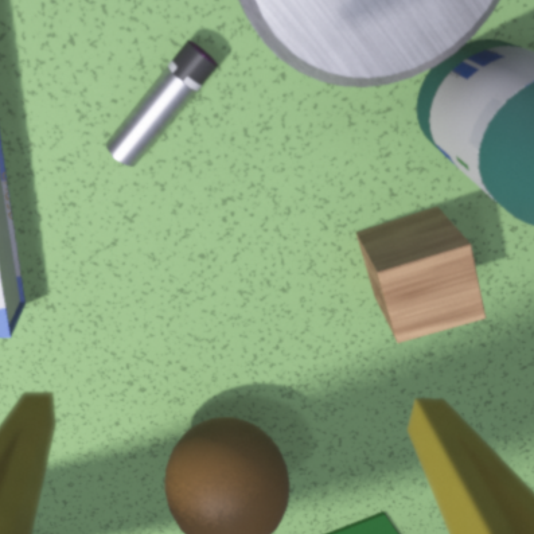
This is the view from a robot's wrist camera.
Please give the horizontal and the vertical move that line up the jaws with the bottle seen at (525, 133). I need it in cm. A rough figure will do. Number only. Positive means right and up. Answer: +8, +2
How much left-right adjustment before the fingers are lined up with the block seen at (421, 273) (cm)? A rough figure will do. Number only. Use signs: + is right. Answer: +8
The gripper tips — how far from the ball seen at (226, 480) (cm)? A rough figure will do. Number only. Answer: 18
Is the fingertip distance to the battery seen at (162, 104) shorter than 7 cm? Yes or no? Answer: No.
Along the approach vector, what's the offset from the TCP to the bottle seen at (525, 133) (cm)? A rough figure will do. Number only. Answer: 9
